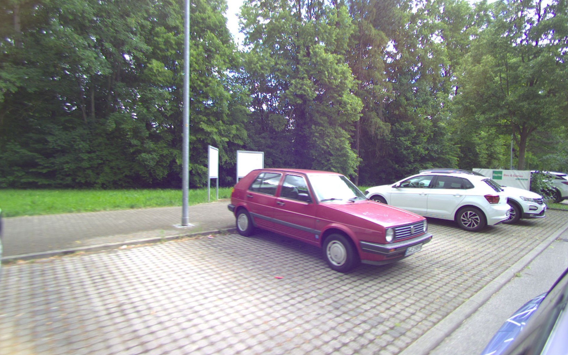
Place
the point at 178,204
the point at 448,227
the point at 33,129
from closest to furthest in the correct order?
1. the point at 448,227
2. the point at 178,204
3. the point at 33,129

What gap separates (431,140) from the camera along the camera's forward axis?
26985 millimetres

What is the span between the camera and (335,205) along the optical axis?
4.56 metres

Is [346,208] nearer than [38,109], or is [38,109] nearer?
[346,208]

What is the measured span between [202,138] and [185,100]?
12369mm

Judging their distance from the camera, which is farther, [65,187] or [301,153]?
[301,153]

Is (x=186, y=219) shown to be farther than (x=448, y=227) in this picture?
No

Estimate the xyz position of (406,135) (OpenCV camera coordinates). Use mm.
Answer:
(10306, -3430, 24986)

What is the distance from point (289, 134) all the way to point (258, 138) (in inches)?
111

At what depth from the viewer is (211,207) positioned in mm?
8950

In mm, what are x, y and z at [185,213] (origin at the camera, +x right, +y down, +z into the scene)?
(-2617, 915, 7809)

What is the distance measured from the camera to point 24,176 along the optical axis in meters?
17.4

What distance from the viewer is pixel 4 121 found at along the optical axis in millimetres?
19748

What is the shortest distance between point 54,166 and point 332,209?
830 inches

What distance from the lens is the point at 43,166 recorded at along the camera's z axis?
17.5 m

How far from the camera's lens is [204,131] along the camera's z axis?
18079mm

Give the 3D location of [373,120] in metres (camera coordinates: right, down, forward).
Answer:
(7.19, -4.40, 23.86)

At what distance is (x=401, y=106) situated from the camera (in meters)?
25.7

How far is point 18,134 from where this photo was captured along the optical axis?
63.6ft

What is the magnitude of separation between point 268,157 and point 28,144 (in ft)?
53.3

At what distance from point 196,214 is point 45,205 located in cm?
398

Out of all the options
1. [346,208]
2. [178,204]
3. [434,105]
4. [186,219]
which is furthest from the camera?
[434,105]

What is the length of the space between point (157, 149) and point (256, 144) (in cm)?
706
